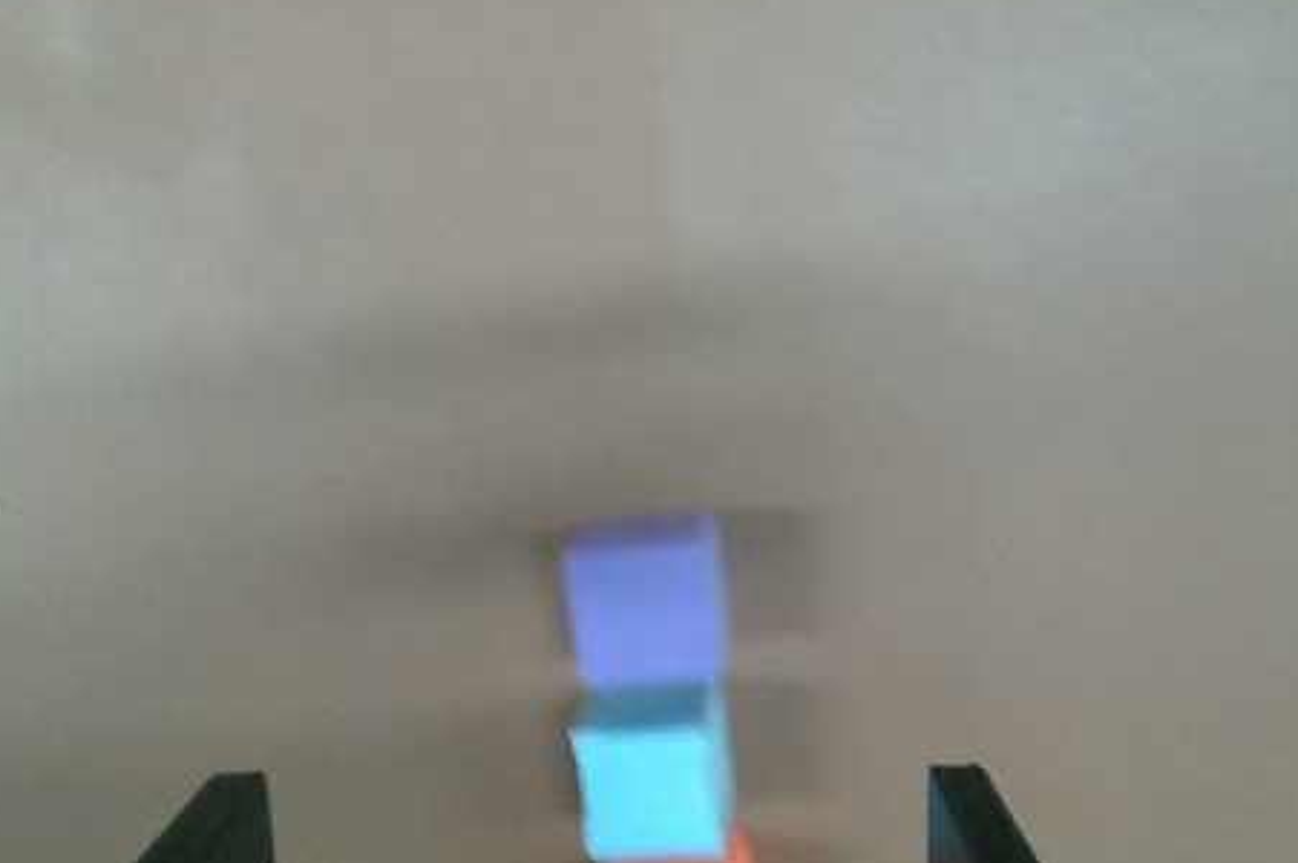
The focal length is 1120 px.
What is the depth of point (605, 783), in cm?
49.1
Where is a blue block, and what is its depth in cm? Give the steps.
Location: (651, 749)
Edge pixels: (647, 692), (658, 861)
Span in pixels = √((658 − 647)² + (861 − 692)²) = 169 px
Physical span ≈ 7.4 cm
Depth = focal length × physical span ÷ span in pixels = 1120 × 7.4 ÷ 169 = 49.0 cm
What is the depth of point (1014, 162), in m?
0.488
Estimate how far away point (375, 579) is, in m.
0.559
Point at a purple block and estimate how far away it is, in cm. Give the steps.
Location: (646, 576)
Edge pixels: (569, 607), (726, 594)
Span in pixels = √((726 − 569)² + (607 − 594)²) = 158 px
Physical span ≈ 6.9 cm
Depth = focal length × physical span ÷ span in pixels = 1120 × 6.9 ÷ 158 = 48.9 cm
